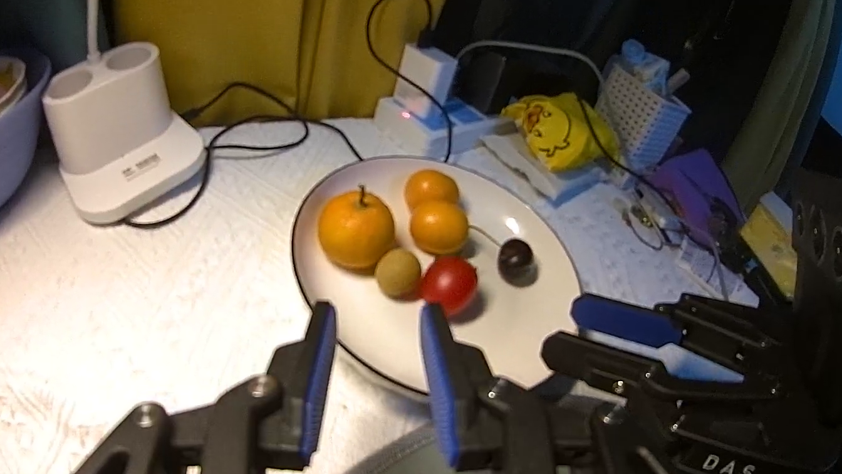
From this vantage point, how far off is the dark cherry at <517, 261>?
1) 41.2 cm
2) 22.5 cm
2
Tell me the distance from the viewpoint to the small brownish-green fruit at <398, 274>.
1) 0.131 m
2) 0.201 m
2
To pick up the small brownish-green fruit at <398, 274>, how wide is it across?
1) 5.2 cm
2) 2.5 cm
2
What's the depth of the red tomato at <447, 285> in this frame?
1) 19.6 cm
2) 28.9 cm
1
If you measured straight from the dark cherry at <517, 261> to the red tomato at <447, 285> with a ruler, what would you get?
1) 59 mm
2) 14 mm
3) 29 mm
1
